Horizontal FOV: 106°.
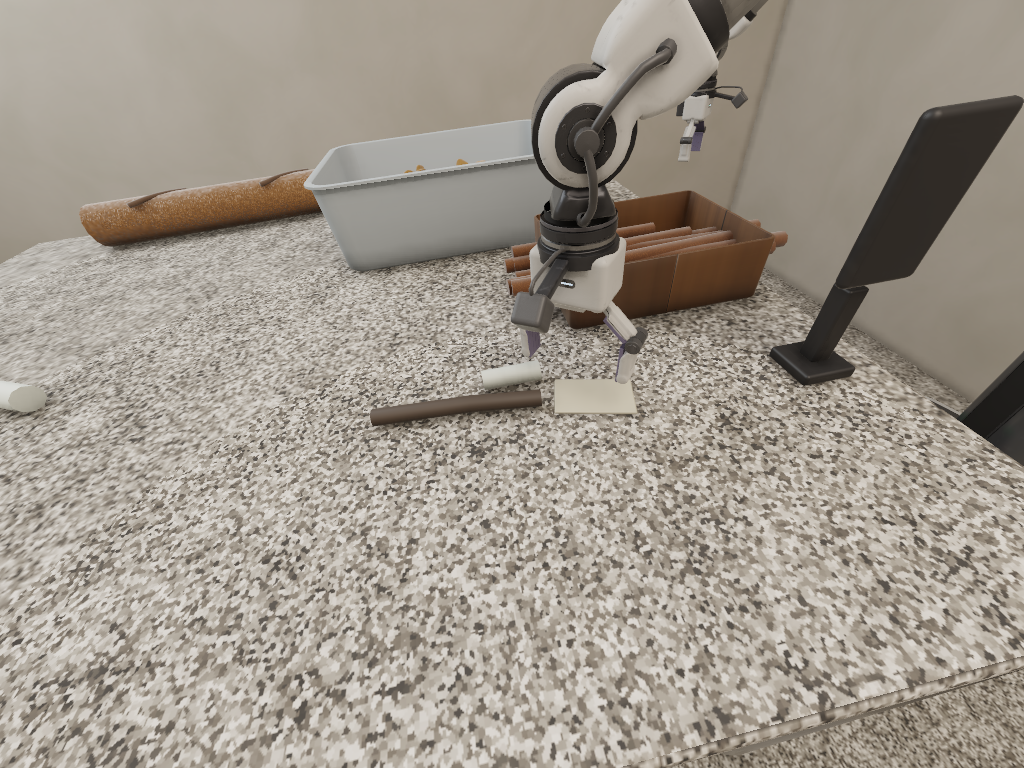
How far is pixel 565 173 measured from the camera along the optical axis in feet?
0.873

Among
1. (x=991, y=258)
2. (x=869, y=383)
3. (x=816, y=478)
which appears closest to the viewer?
(x=816, y=478)

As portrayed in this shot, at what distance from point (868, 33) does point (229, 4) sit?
7.773 ft

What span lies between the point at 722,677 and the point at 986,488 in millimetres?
293

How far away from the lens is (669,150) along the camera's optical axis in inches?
80.54

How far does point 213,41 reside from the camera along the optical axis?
1484mm

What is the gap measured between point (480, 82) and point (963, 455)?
6.646 ft

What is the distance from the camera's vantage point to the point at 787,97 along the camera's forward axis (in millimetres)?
1820

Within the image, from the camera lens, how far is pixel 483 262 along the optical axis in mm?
737

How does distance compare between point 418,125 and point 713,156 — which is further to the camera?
point 713,156

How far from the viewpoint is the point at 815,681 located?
24.6 centimetres

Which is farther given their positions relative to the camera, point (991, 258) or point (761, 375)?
point (991, 258)

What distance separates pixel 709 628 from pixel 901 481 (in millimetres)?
230

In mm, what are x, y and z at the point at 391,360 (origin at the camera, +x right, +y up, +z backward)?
(-166, 32, -536)

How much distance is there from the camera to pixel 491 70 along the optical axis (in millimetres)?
1694

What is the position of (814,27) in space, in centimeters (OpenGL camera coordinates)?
(127.4, 150.2, -163.6)

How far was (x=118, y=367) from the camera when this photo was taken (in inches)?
23.01

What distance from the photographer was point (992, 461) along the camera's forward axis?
346mm

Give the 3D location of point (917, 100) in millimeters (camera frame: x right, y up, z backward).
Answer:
(1399, 978, -1340)

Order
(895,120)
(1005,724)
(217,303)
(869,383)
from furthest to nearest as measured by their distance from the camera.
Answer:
(895,120) > (1005,724) > (217,303) > (869,383)

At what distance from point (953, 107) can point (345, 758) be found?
1.927 feet

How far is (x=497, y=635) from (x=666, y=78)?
1.253 feet

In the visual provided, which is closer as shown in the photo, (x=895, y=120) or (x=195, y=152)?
(x=895, y=120)
